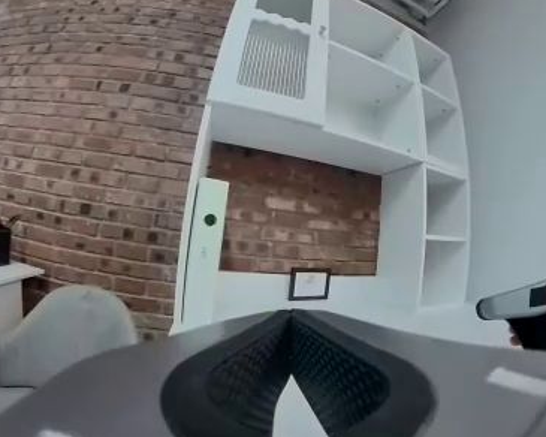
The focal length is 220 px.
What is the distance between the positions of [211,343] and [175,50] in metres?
1.074

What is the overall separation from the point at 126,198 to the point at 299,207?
24.95 inches

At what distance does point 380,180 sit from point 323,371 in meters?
1.051

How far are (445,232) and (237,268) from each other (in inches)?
34.32

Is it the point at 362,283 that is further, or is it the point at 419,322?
the point at 362,283

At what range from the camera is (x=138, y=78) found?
723mm

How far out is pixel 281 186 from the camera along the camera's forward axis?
857mm

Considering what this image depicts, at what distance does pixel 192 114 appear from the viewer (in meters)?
0.777

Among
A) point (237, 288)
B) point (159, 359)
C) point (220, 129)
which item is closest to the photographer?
point (159, 359)

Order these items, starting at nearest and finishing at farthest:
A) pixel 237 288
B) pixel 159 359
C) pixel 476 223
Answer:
pixel 159 359, pixel 237 288, pixel 476 223

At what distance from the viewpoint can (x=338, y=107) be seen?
85.2 cm

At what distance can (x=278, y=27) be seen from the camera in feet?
1.749

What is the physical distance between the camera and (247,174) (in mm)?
825

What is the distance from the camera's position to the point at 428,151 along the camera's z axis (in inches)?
36.08

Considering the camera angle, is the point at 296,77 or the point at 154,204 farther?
the point at 154,204

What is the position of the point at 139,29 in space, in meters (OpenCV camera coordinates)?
(-0.597, -0.801, 0.716)

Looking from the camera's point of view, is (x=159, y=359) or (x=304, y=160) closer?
(x=159, y=359)

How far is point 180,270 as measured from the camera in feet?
1.527

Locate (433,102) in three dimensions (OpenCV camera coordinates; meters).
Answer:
(0.687, -0.496, 0.761)

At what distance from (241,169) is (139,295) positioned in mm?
577

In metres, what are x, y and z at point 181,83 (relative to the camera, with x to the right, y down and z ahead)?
(-0.365, -0.520, 0.766)

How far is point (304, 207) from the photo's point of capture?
87.9 cm

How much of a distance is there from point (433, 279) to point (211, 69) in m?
1.302
